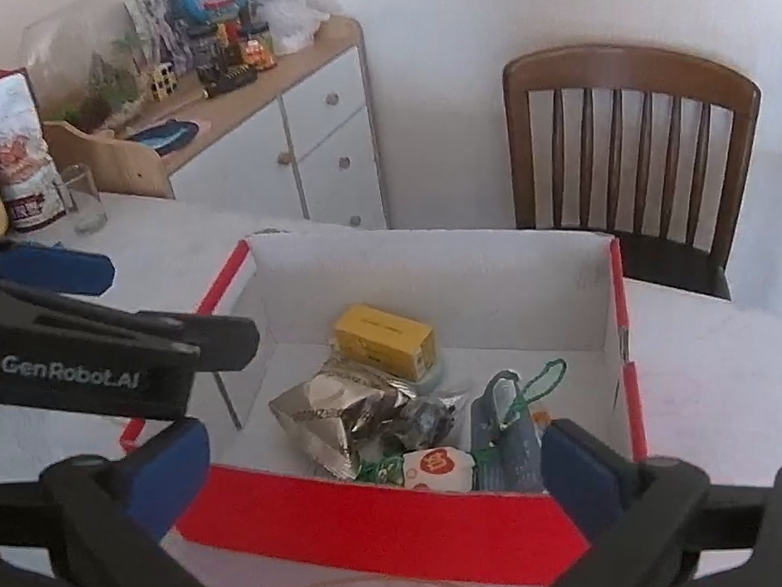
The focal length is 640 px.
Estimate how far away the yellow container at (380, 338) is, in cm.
47.3
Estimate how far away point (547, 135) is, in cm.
112.6
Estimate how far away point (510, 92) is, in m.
1.060
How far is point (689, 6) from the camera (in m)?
0.932
